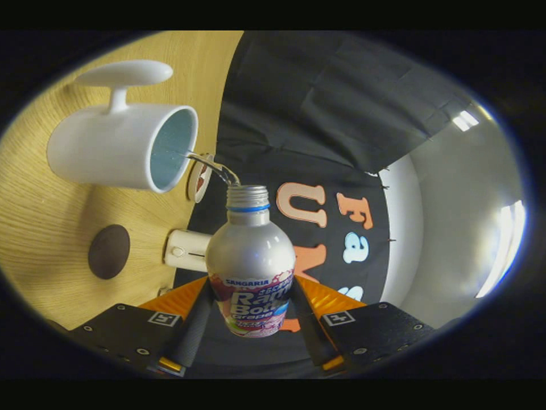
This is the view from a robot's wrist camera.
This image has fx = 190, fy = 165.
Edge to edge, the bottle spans 6 centimeters.
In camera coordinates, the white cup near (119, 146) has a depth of 5 centimeters.
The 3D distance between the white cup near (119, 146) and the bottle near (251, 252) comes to 9 centimeters.
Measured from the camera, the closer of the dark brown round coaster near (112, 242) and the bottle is the bottle.
